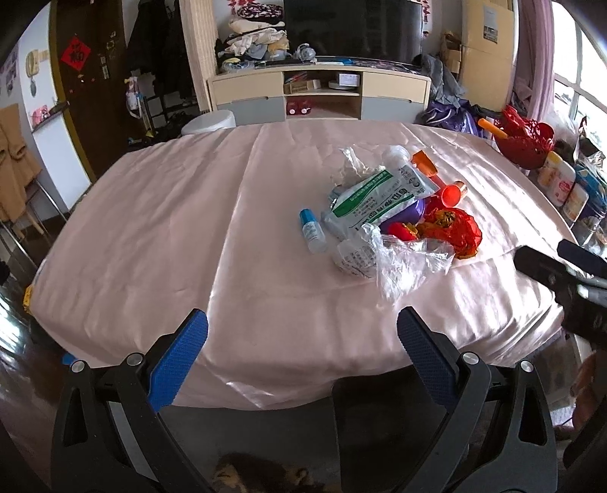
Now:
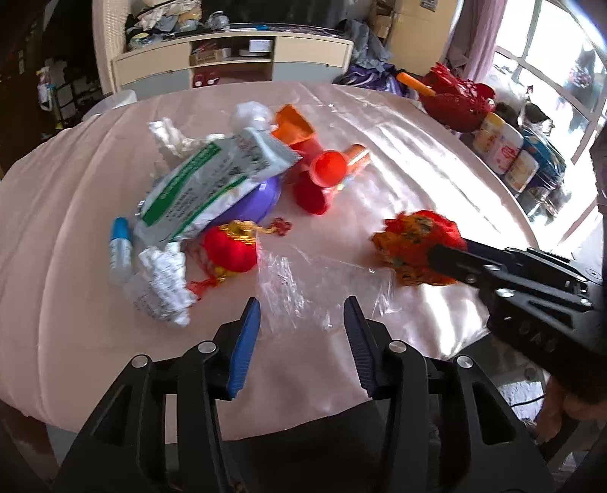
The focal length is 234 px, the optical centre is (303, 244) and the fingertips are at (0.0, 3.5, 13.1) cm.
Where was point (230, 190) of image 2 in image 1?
[402, 202]
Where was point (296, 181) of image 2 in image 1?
[429, 202]
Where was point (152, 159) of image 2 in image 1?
[321, 173]
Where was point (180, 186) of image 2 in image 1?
[364, 194]
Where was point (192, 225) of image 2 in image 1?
[379, 219]
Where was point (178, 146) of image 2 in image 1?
[359, 169]
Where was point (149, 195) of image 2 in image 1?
[340, 197]
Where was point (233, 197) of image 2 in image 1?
[403, 206]
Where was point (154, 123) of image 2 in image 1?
[346, 151]
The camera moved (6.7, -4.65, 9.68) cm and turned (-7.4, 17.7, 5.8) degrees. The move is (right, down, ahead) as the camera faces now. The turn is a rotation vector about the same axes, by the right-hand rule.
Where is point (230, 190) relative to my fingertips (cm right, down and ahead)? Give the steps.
Match in image 1: (402, 202)
Lens distortion: too large to triangulate
Estimated depth ~ 13.4 cm
Right of the camera ~ -4.5 cm
Down from the camera ~ -3.2 cm
Offset = (right, down, depth) - fingertips = (-4.5, -3.2, 13.4) - (0.0, 3.5, 13.1) = (-4.5, -6.7, 0.3) cm
If I closed now, would that point be between the fingertips? no
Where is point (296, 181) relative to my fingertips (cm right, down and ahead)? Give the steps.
Match in image 1: (429, 202)
Lens distortion: too large to triangulate
Estimated depth ~ 17.7 cm
Right of the camera = (x - centre x) * depth / focal length = (296 - 303) * 17.7 / 234 = -0.5 cm
Down from the camera = (y - centre y) * depth / focal length = (181 - 244) * 17.7 / 234 = -4.8 cm
Offset = (right, down, depth) - fingertips = (-0.5, -4.8, 17.7) - (0.0, 3.5, 13.1) = (-0.5, -8.3, 4.6) cm
If I closed now, would that point be between the fingertips? no
